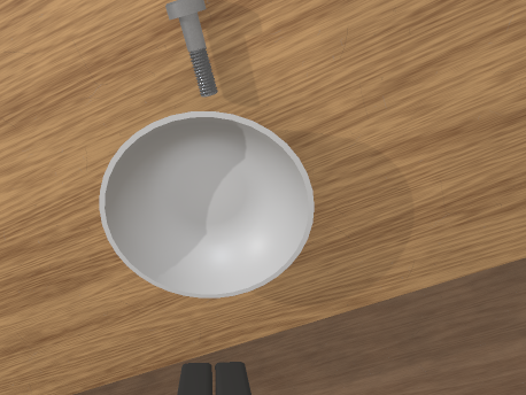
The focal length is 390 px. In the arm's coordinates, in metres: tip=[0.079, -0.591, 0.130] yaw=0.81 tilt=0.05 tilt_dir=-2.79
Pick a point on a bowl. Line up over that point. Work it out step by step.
Bowl: pixel (207, 204)
Where the gripper would land: (219, 193)
Offset right in the picture ~ -0.009 m
Offset up in the picture ~ -0.008 m
Picture right, in the arm's axes = (cos(yaw), sin(yaw)) = (cos(0.81), sin(0.81)) = (0.689, 0.724)
Picture up, in the arm's axes = (-sin(yaw), cos(yaw)) = (-0.724, 0.689)
Move = offset right * picture right + offset up * picture up = -0.009 * (0.689, 0.724) + (-0.008) * (-0.724, 0.689) = (0.000, -0.012) m
New position = tip + move = (0.079, -0.591) + (0.000, -0.012) = (0.079, -0.603) m
Length of the move = sqrt(0.000**2 + (-0.012)**2) = 0.012 m
Lined up before moving (within 0.02 m)? 0.012 < 0.02, so yes
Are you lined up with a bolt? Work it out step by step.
Bolt: pixel (194, 39)
Where the gripper would land: (219, 193)
Offset right in the picture ~ -0.012 m
Offset up in the picture ~ 0.091 m
Picture right, in the arm's axes = (cos(yaw), sin(yaw)) = (cos(0.81), sin(0.81)) = (0.689, 0.724)
Picture up, in the arm's axes = (-sin(yaw), cos(yaw)) = (-0.724, 0.689)
Move = offset right * picture right + offset up * picture up = -0.012 * (0.689, 0.724) + 0.091 * (-0.724, 0.689) = (-0.074, 0.054) m
New position = tip + move = (0.079, -0.591) + (-0.074, 0.054) = (0.005, -0.537) m
Length of the move = sqrt((-0.074)**2 + 0.054**2) = 0.092 m
Lined up (within 0.02 m)? 0.092 >= 0.02, so no
